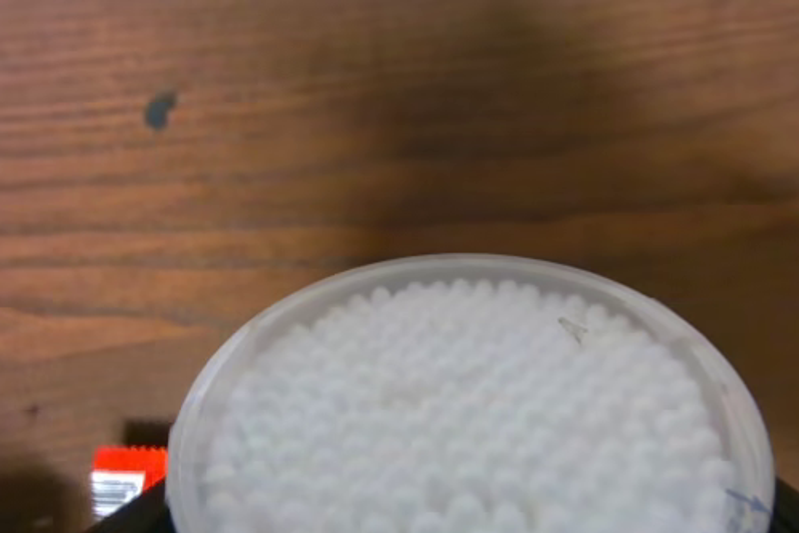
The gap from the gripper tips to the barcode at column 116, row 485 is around 12 centimeters.
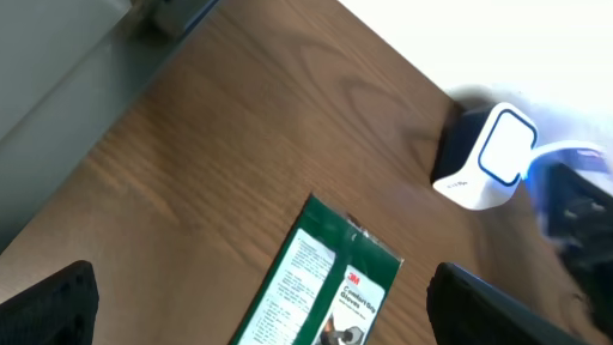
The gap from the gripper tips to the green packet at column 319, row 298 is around 34 centimeters.
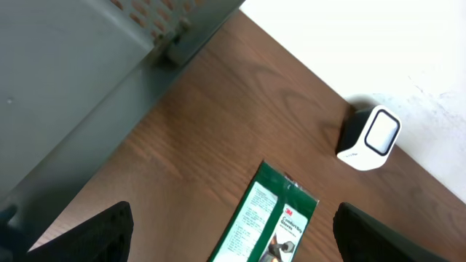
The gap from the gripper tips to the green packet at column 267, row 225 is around 34 centimeters.
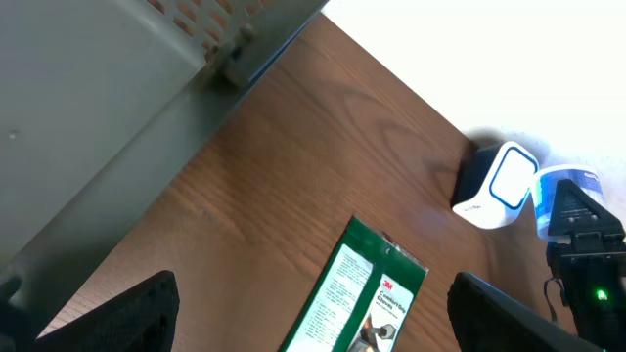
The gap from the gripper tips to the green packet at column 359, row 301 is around 34 centimeters.
